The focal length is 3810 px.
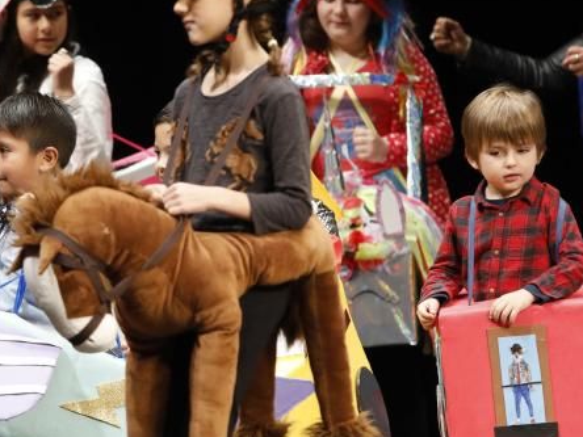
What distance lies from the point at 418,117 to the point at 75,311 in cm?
507

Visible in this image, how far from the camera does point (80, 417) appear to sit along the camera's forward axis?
772cm

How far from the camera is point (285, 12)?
11300 millimetres

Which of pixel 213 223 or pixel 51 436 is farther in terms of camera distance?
pixel 51 436

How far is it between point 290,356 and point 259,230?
263 centimetres

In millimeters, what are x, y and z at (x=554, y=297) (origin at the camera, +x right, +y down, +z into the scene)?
(545, 163, 7928)

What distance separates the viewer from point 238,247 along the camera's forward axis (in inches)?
232

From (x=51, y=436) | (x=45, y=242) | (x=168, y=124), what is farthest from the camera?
(x=168, y=124)

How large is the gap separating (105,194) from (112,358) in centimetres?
233

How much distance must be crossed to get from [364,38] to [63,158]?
290cm

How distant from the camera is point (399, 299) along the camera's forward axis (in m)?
10.5

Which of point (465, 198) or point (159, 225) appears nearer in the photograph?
point (159, 225)

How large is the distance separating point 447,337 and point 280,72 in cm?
195

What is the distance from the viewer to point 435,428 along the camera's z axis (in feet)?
47.5

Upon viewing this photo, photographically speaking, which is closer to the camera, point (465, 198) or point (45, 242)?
point (45, 242)

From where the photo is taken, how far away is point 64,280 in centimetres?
562

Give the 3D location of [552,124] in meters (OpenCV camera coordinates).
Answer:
(0.92, -0.33, 13.48)

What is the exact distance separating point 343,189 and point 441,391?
2467mm

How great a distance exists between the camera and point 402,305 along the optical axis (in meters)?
10.5

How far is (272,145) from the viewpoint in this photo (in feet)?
19.8

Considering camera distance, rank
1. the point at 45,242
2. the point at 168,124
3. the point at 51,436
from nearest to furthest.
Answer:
the point at 45,242 → the point at 51,436 → the point at 168,124

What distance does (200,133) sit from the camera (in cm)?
618

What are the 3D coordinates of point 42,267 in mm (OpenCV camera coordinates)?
(-362, 71, 5541)
